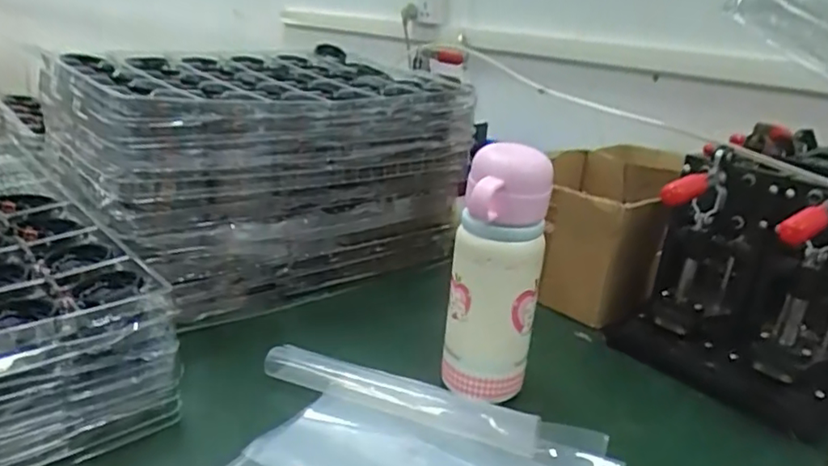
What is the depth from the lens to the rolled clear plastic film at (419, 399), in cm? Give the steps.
Edges: (266, 356), (537, 439)
Physical span parallel to the image plane: about 23.2 cm
Span in pixels = sqrt((537 - 266)^2 + (439 - 356)^2) = 283 px
Focal length: about 610 px
Distance = focal length * physical span / span in pixels = 610 * 23.2 / 283 = 50.0 cm
